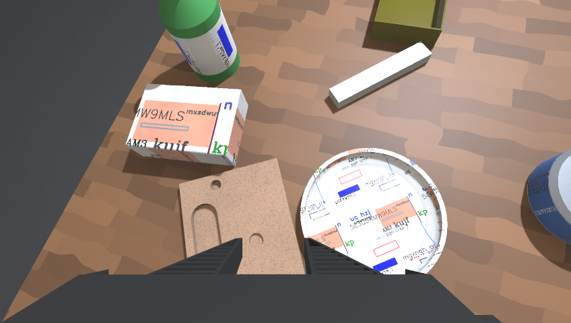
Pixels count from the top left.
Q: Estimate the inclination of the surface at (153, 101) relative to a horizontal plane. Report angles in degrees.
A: 0
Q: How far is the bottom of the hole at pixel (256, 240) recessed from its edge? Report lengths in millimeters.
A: 3
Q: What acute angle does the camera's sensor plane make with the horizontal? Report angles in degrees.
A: 21
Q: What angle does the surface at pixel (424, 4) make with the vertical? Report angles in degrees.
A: 90
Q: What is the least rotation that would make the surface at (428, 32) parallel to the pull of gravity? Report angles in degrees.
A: 0
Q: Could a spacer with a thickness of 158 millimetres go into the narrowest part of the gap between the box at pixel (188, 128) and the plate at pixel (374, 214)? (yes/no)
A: no
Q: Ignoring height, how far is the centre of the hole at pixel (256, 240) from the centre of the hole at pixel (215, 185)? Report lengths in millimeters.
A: 71
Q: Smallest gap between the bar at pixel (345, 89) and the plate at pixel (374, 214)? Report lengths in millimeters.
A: 56
